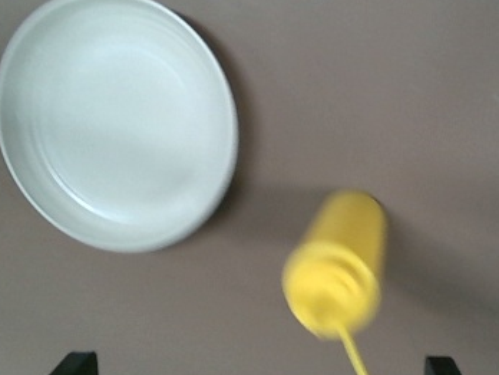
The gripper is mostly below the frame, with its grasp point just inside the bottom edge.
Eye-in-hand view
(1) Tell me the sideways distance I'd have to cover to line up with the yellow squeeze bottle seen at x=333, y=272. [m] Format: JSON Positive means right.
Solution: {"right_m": 0.027}
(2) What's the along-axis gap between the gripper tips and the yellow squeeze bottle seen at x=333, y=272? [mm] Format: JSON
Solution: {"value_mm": 114}
